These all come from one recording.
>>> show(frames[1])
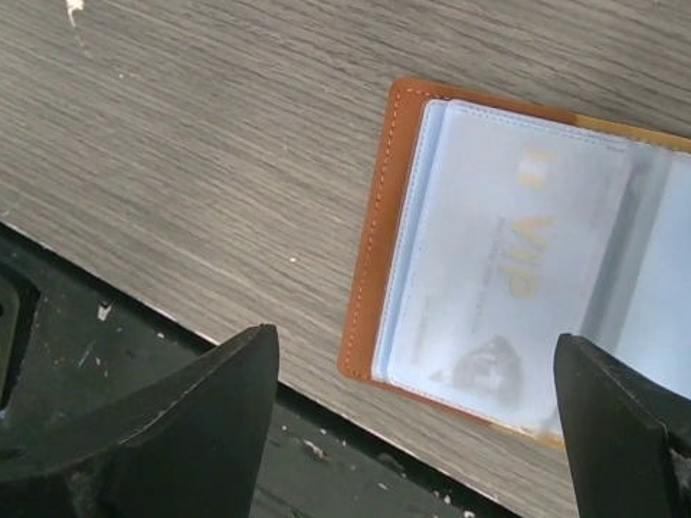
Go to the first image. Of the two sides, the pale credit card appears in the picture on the right.
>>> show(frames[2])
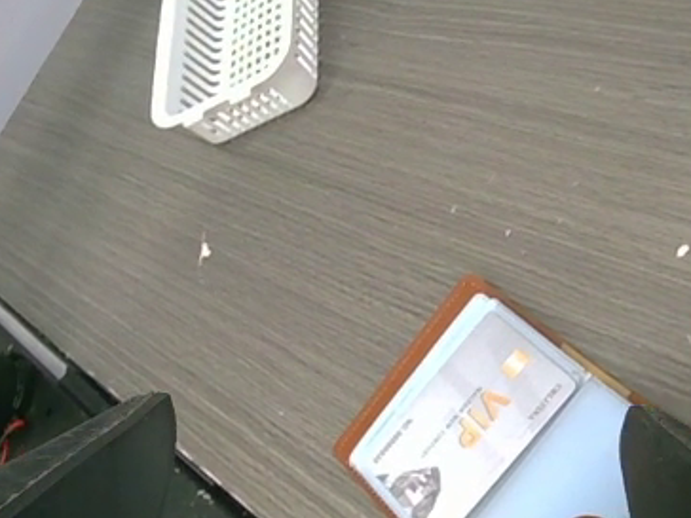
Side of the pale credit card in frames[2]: right.
